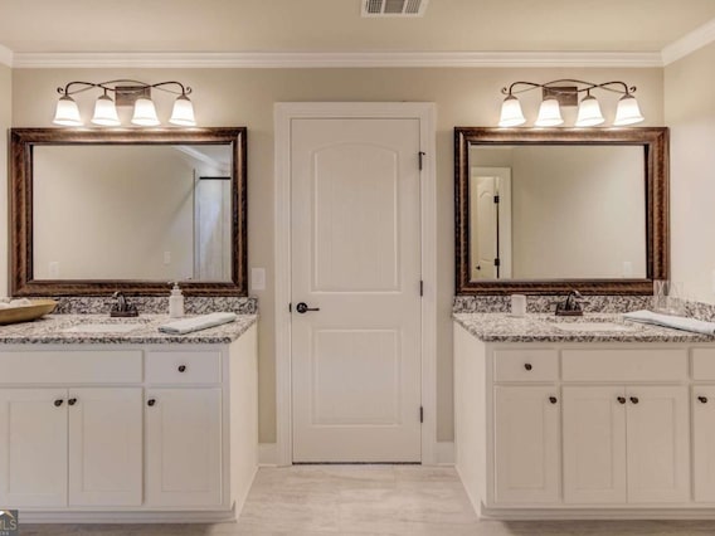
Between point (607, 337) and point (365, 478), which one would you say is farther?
point (365, 478)

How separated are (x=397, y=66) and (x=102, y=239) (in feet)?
6.34

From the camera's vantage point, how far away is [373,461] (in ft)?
10.0

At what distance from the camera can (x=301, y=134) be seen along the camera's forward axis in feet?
9.88

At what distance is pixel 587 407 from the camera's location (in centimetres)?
241

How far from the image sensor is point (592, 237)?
3.09m

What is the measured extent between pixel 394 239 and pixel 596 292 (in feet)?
3.88

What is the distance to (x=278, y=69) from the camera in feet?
9.87

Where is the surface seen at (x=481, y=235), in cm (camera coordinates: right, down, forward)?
(70, -18, 305)

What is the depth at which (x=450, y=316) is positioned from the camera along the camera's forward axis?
306 cm

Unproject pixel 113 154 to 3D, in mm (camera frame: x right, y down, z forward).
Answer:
(-1380, -645, 2989)

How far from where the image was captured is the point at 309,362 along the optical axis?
9.95 feet

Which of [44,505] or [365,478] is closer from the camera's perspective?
[44,505]

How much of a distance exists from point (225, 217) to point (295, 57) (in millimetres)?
974

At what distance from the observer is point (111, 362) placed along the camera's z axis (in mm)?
2322

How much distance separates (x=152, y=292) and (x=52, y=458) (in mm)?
982

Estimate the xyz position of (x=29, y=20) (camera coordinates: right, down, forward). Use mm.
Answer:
(-1574, -1187, 2522)

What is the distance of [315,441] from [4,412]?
5.08 feet

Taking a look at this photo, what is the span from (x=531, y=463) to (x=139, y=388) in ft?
5.82

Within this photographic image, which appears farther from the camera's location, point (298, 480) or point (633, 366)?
point (298, 480)

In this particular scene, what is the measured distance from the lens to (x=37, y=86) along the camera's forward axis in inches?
117
